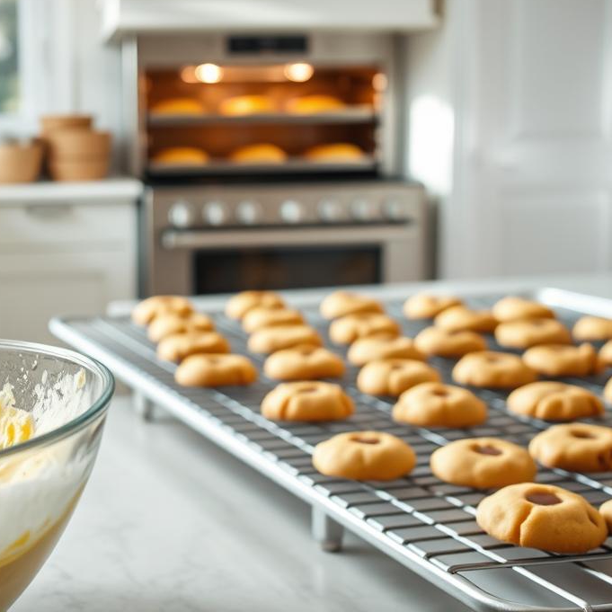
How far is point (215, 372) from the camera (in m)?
1.187
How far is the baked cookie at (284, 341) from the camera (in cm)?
137.4
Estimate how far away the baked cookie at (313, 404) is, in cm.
105.4
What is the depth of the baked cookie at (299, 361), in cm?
124.5
